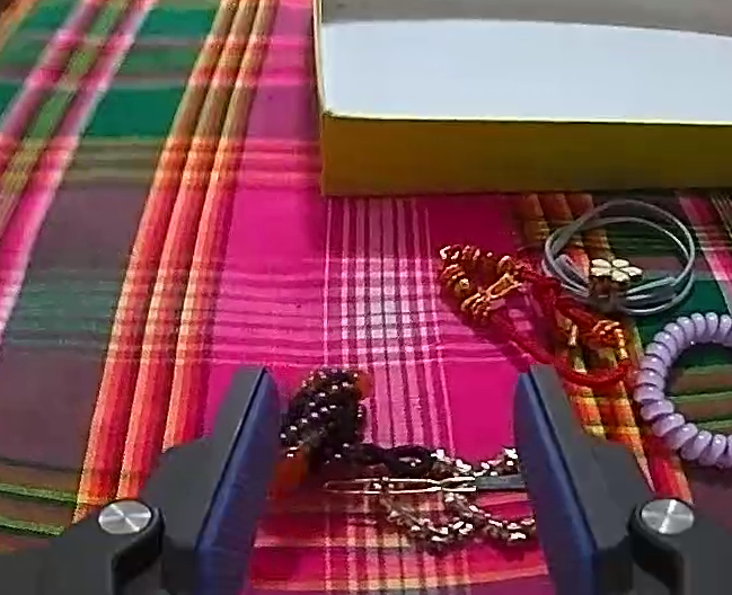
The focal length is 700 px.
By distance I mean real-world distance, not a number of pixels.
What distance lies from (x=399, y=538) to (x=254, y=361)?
0.064m

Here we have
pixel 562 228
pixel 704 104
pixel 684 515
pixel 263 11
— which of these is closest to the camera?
pixel 684 515

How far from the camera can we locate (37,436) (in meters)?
0.172

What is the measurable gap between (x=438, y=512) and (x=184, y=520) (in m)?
0.096

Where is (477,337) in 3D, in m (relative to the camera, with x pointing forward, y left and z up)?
(0.202, -0.033, -0.012)

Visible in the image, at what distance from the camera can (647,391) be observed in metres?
0.182

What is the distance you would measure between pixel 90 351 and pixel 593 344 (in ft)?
0.481

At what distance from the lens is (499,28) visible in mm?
319

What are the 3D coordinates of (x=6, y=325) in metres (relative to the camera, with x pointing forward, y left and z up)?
(0.194, 0.111, -0.011)

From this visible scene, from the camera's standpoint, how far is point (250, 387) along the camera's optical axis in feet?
0.364

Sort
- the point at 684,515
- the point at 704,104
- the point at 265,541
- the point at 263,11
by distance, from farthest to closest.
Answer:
the point at 263,11, the point at 704,104, the point at 265,541, the point at 684,515

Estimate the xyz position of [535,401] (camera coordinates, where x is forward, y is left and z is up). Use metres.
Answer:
(0.109, -0.027, -0.017)

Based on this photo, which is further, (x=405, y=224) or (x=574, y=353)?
(x=405, y=224)

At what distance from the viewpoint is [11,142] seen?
9.80 inches

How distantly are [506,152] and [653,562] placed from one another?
0.171 m

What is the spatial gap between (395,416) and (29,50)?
247mm

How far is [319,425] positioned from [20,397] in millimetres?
88

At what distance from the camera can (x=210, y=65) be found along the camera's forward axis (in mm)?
290

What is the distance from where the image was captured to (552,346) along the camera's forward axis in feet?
0.656

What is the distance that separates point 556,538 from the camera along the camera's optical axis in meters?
0.089

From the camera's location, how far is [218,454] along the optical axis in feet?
0.313

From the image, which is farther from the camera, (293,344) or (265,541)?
(293,344)

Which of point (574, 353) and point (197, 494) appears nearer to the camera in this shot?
point (197, 494)
